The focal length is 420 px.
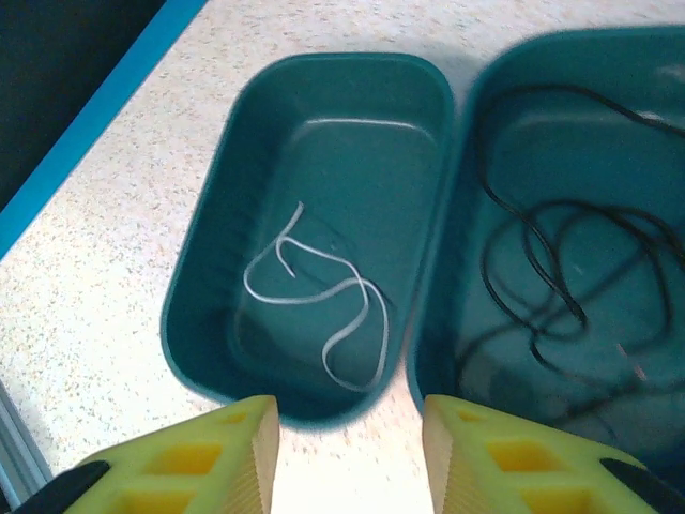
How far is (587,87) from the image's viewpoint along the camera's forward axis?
0.268 meters

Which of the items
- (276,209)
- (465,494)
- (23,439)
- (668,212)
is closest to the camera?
(465,494)

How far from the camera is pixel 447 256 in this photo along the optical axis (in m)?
0.252

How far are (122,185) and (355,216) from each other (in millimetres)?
257

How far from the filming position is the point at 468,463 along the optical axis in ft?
0.206

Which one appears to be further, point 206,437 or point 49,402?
point 49,402

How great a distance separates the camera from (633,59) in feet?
0.789

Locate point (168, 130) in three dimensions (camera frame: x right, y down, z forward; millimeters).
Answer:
(-178, -133, 422)

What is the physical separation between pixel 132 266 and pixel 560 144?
0.372 metres

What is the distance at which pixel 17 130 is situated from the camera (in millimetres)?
457

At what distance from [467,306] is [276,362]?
0.144 m

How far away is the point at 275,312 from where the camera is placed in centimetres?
32.4

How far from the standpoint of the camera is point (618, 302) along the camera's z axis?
0.822 feet

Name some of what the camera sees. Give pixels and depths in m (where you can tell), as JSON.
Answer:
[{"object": "thin whitish cable", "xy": [334, 290]}, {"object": "rounded teal tray", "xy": [203, 268], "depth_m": 0.302}, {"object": "thin black cable", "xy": [546, 268]}]

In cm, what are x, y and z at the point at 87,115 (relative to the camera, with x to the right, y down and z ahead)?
(-30.2, -17.2, 48.8)

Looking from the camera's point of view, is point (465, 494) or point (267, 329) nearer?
point (465, 494)

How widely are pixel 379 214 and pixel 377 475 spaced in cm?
18.1

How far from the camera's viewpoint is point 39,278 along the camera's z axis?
0.426 m
